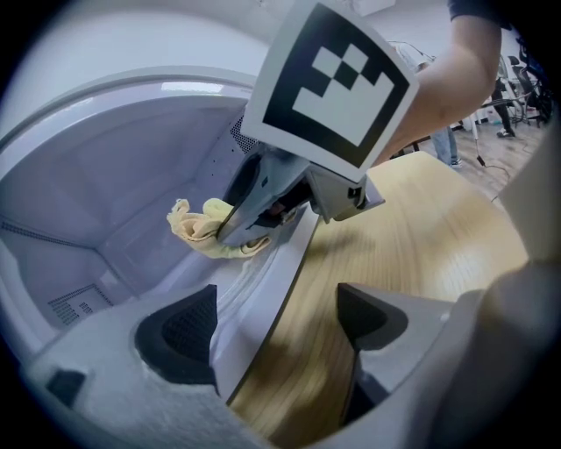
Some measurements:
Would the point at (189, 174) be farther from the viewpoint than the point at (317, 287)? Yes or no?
Yes.
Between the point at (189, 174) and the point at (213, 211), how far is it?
About 0.219 m.
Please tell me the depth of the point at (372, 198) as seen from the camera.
About 0.132 m.
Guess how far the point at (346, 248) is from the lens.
About 0.145 m.
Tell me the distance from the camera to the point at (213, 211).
About 0.138 m.
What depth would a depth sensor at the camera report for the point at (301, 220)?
About 0.169 m.
